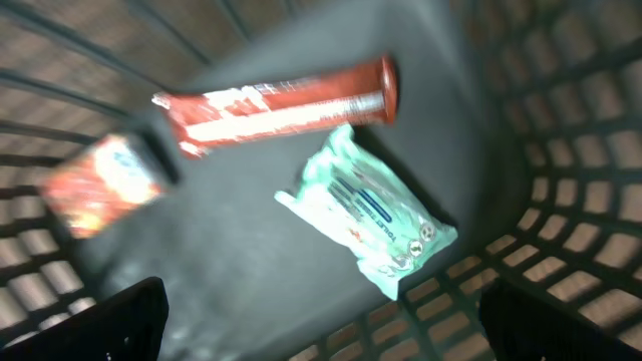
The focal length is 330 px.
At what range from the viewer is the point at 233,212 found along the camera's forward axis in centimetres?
27.5

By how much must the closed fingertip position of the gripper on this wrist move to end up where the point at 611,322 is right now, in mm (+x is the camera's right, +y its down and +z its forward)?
(134, 31, 54)

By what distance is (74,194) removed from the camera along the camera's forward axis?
0.243 metres

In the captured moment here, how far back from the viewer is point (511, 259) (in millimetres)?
224

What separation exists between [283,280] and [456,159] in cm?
17.6

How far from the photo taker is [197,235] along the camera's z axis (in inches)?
10.89

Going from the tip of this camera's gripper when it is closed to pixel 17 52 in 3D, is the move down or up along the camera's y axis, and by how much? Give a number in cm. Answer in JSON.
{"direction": "up", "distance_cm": 9.2}

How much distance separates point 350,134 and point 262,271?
0.448 feet

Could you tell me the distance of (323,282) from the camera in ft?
0.902

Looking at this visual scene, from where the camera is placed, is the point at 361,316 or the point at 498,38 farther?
the point at 361,316

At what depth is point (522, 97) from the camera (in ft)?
0.752

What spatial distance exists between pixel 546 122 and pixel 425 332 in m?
0.161

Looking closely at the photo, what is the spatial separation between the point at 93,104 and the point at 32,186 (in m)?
0.103

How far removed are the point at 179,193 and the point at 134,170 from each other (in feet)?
0.133

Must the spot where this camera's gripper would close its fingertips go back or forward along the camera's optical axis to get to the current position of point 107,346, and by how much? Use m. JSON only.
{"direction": "back", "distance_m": 0.021}

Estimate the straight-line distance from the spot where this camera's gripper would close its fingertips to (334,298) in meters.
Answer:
0.189

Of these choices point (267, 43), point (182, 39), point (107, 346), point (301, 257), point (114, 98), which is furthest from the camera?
point (301, 257)

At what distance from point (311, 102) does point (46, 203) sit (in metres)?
0.234

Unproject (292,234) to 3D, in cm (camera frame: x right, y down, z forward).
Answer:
(-2.6, 4.4, 27.6)

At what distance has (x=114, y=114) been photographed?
0.768ft

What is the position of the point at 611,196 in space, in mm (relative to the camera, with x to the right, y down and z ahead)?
(167, 8, 187)

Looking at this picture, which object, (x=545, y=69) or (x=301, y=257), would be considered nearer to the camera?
(x=545, y=69)

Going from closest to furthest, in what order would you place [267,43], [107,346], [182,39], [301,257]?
1. [107,346]
2. [182,39]
3. [267,43]
4. [301,257]

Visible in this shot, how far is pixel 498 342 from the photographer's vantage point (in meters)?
0.087

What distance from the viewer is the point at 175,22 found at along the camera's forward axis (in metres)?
0.180

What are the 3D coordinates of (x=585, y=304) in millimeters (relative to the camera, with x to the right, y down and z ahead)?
(133, 63, 164)
